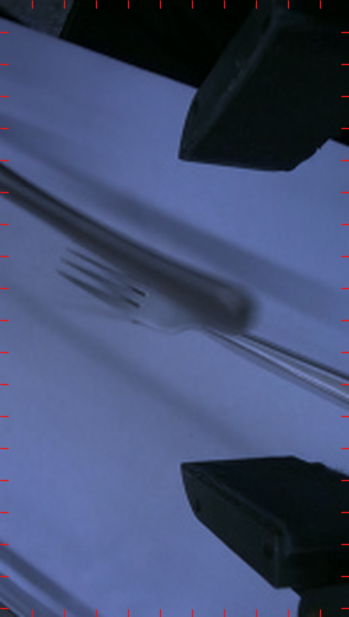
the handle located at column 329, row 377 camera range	20.8 cm
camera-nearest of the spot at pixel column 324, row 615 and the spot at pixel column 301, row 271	the spot at pixel column 324, row 615
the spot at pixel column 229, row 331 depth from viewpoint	22.3 cm
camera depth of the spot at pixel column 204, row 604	20.5 cm
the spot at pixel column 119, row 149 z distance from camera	25.3 cm
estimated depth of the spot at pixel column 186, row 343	22.8 cm
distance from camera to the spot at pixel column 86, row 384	23.7 cm
